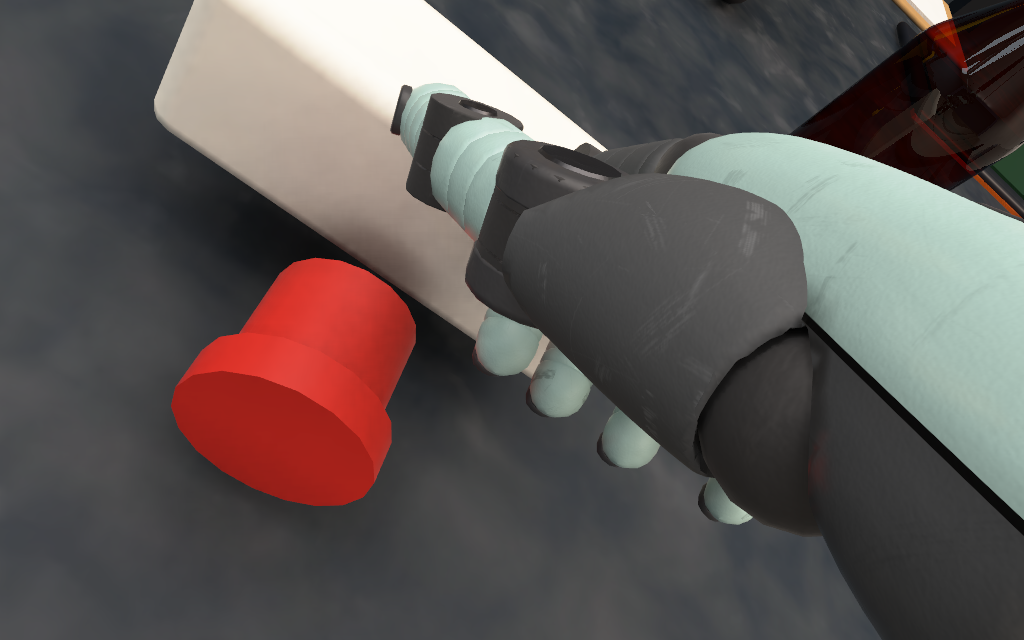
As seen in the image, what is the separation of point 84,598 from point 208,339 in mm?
79

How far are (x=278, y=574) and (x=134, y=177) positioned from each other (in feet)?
0.431

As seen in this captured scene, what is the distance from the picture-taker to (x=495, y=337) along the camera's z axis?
17.0 cm

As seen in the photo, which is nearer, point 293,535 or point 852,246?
point 852,246

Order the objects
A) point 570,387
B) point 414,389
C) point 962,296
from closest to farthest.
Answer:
point 962,296 → point 570,387 → point 414,389

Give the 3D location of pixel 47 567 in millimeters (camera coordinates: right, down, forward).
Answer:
(-110, 58, 188)

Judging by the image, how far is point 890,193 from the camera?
0.081 m

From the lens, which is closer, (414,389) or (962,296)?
(962,296)

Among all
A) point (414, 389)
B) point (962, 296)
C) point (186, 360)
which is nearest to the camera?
point (962, 296)

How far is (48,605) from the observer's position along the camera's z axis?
0.604ft

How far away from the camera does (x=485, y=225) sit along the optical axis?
0.364ft

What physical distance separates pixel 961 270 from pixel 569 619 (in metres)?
0.227

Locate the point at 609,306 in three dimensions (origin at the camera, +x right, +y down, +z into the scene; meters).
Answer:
(0.011, -0.001, 0.088)

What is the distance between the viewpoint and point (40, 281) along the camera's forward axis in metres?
0.218

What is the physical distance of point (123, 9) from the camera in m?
0.280

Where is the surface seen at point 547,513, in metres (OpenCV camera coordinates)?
(0.013, 0.069, 0.283)

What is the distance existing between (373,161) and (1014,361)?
173mm

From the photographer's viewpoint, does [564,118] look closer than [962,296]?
No

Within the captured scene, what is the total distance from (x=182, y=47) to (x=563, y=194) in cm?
14.2

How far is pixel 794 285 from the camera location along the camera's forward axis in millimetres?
78

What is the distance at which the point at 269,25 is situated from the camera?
0.187 m

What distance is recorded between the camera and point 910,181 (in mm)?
86

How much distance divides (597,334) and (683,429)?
15mm
